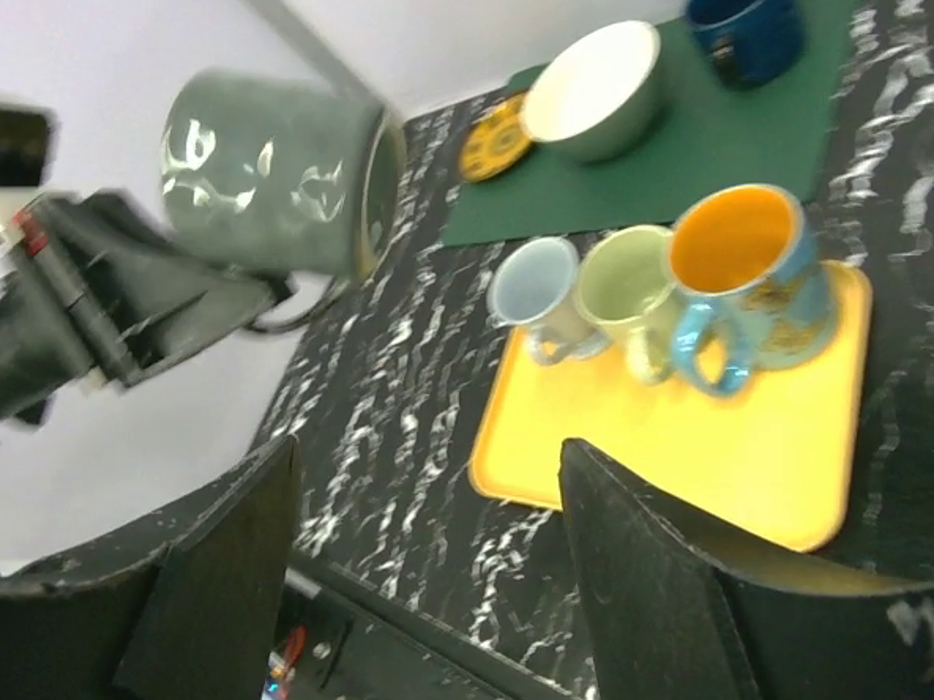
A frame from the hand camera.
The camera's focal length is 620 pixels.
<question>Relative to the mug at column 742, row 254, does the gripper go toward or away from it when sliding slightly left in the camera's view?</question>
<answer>away from</answer>
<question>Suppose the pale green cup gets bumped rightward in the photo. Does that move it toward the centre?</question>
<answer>no</answer>
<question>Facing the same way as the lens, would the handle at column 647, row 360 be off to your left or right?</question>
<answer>right</answer>
